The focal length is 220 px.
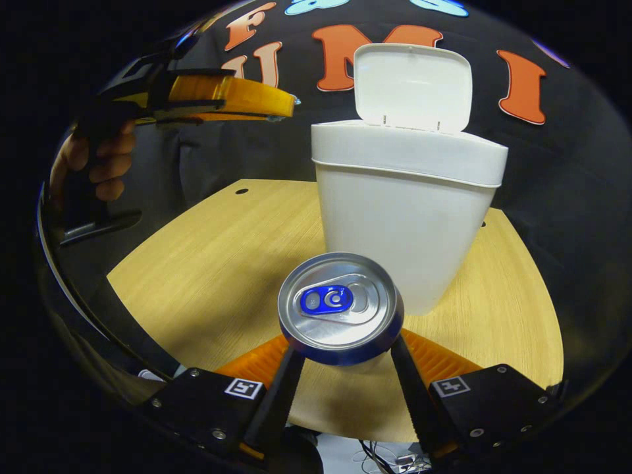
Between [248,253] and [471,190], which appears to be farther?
[248,253]

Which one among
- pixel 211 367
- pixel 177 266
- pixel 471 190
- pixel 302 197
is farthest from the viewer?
pixel 302 197

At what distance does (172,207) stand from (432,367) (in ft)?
3.335

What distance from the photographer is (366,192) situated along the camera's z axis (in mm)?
184

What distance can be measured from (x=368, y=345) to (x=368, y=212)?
14.3cm

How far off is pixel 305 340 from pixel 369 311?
0.117ft

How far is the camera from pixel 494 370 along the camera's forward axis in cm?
4.9

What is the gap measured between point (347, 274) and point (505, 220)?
646 mm

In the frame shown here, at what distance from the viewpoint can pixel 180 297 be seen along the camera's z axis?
0.329 meters

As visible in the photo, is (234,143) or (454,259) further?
(234,143)

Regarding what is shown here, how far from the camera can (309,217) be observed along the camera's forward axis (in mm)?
524

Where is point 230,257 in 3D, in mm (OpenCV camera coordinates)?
(-184, 47, 420)

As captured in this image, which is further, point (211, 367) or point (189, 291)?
point (189, 291)

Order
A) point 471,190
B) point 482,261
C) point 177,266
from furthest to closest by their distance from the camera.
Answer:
point 177,266 → point 482,261 → point 471,190

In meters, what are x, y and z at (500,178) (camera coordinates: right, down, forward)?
(0.150, -0.058, 0.117)

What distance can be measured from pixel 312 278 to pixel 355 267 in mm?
24

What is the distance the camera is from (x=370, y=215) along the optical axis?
19.8 cm

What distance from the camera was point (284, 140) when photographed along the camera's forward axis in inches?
26.02

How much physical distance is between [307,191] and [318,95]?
0.355 m

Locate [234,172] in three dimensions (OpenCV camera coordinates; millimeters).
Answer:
(-377, -331, 868)

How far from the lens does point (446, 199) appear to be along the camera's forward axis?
14.8cm

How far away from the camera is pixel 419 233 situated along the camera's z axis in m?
0.183

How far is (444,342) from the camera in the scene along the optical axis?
0.694ft
